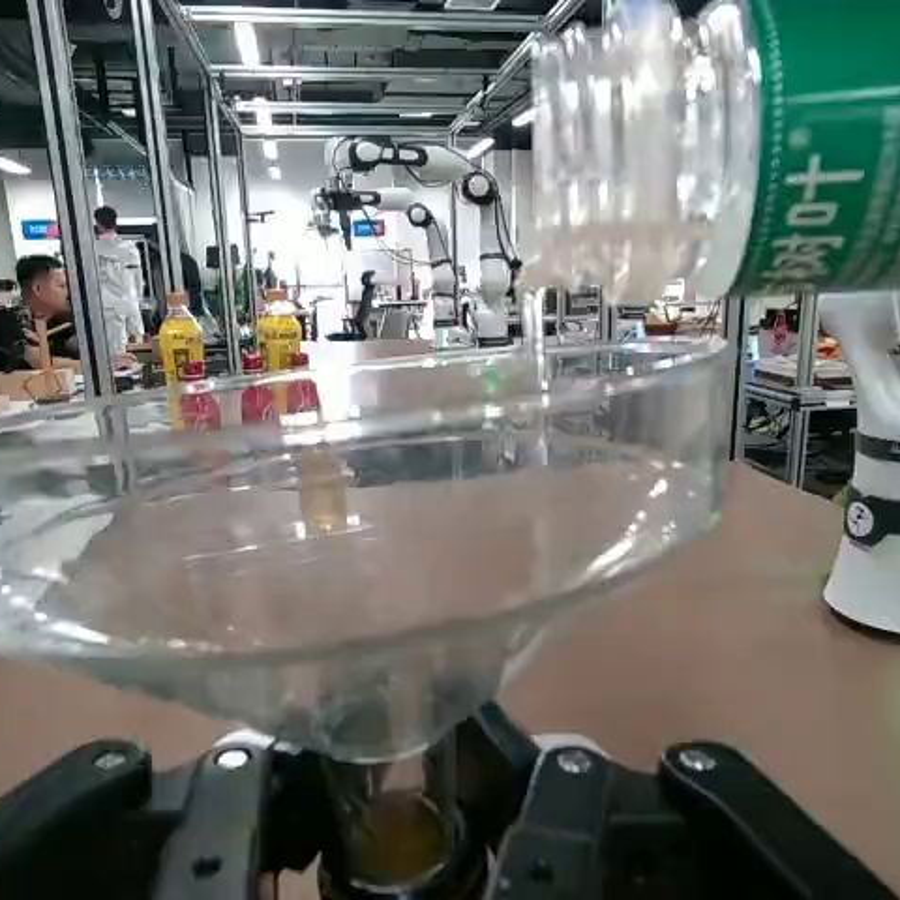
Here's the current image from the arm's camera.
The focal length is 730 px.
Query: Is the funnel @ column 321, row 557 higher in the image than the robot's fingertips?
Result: yes
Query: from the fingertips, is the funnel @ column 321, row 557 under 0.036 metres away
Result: no
